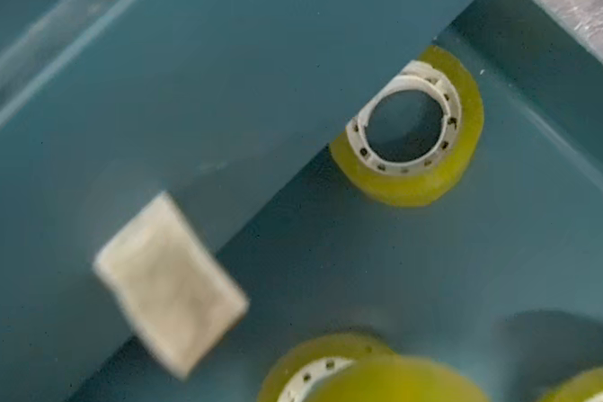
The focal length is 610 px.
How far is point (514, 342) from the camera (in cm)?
19.0
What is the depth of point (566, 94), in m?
0.174
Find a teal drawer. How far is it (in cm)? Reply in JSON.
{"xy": [598, 248], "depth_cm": 19.2}
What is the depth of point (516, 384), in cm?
18.7
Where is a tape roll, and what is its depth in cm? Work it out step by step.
Location: (412, 184)
Endpoints: (363, 192), (473, 81)
Span in pixels = sqrt((473 - 363)^2 + (192 - 81)^2) = 156 px
Physical span: about 4.8 cm
Depth = focal length * physical span / span in pixels = 610 * 4.8 / 156 = 18.8 cm
